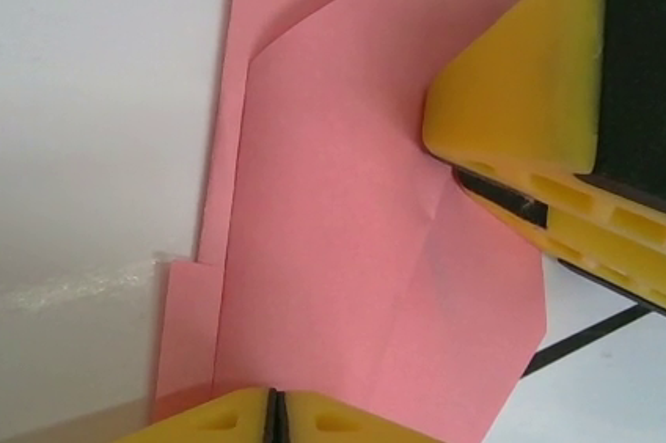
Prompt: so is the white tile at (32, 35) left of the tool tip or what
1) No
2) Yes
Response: 2) Yes

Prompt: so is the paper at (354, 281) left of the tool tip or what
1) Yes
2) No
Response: 2) No

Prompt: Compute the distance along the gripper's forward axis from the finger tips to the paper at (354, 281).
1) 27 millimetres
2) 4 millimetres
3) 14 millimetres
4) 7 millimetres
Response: 1) 27 millimetres

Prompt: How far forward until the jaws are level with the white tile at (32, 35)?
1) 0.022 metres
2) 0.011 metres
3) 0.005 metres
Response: 1) 0.022 metres

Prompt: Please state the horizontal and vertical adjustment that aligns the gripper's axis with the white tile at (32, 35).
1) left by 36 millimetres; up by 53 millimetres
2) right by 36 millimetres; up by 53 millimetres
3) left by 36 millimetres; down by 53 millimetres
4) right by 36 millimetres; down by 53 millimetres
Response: 1) left by 36 millimetres; up by 53 millimetres

